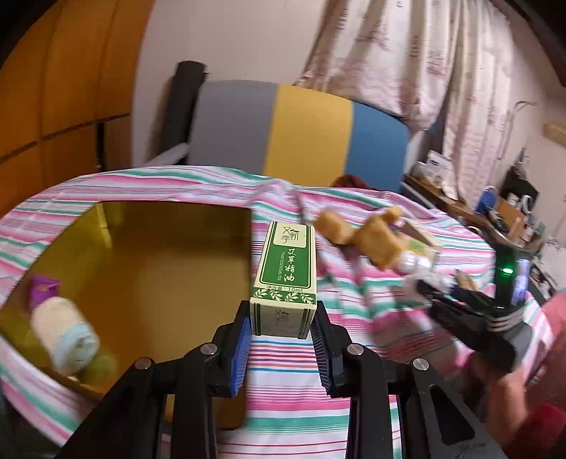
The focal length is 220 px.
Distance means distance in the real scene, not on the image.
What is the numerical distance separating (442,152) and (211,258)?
1.562m

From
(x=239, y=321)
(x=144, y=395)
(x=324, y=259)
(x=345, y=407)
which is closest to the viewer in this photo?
(x=144, y=395)

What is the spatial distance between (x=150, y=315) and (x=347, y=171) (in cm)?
102.9

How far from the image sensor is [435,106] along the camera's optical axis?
93.2 cm

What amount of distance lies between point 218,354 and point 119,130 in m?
1.371

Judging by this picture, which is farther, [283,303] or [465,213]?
[465,213]

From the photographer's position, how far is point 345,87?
0.978 m

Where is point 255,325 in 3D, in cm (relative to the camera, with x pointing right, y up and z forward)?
(-1.4, -4.8, 10.4)

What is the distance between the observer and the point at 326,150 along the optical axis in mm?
988

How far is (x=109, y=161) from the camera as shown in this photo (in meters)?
0.874

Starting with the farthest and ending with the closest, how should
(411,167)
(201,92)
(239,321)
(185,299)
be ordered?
(411,167), (201,92), (185,299), (239,321)

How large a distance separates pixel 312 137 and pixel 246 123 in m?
0.312

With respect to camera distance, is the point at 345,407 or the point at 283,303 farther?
the point at 345,407

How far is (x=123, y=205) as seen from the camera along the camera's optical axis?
28.4cm

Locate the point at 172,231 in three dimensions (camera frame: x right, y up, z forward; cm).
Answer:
(-17.3, 0.0, 31.5)

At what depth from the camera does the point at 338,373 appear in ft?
0.212

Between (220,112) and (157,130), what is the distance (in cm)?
52.5

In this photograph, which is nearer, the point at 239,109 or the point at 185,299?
the point at 185,299

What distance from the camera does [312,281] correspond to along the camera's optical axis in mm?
107

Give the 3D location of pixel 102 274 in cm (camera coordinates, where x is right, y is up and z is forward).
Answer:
(-23.4, -5.2, 21.2)

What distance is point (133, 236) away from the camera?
0.950 ft

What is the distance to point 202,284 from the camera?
0.788ft

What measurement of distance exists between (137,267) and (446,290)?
1.369 ft
